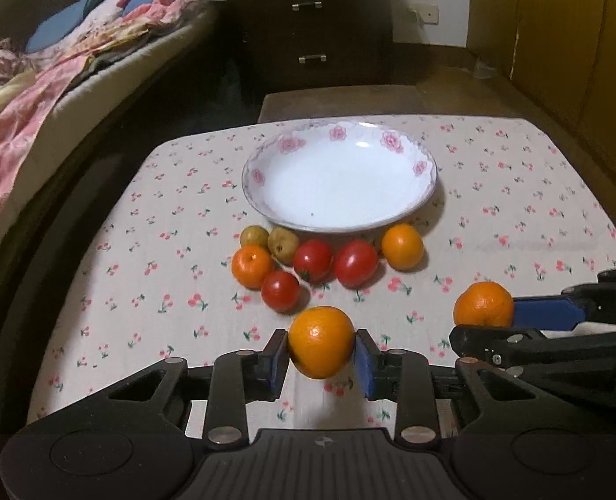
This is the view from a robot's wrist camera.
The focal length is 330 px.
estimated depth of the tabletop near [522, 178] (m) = 0.31
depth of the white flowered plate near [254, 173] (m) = 0.32
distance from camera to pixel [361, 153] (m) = 0.35
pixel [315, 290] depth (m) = 0.25
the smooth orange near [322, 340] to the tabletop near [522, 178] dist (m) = 0.32
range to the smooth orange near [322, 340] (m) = 0.13
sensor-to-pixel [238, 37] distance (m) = 0.91
